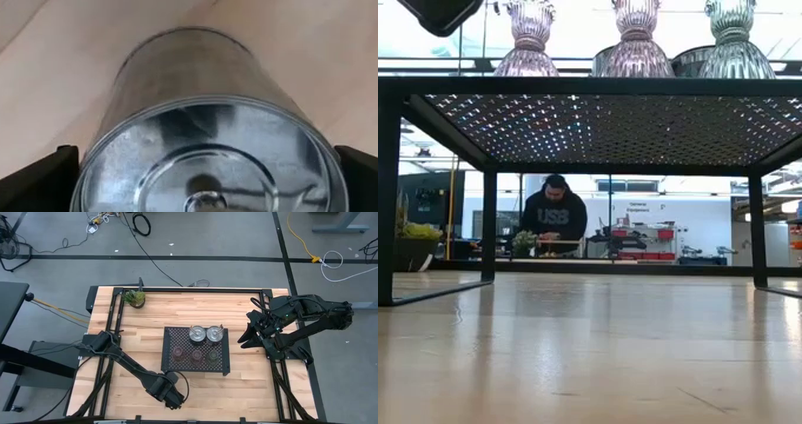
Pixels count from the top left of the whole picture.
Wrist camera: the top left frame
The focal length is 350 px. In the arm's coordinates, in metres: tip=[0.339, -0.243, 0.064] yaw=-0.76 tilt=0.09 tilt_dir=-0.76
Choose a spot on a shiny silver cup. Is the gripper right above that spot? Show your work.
Shiny silver cup: pixel (207, 198)
Going straight down, the gripper lands at: (210, 165)
Offset right in the image ≈ -0.004 m
Offset up in the image ≈ -0.001 m
Image right, in the arm's axes = (cos(yaw), sin(yaw)) = (cos(-0.76), sin(-0.76)) = (0.725, -0.689)
Image up, in the arm's axes = (-sin(yaw), cos(yaw)) = (0.689, 0.725)
Move = offset right × image right + offset up × image up = -0.004 × (0.725, -0.689) + (-0.001) × (0.689, 0.725) = (-0.004, 0.002) m
Target = tip + move = (0.339, -0.243) + (-0.004, 0.002) = (0.335, -0.241) m
Length of the move = √((-0.004)² + 0.002²) = 0.004 m
Lined up (within 0.02 m)? 0.004 < 0.02, so yes
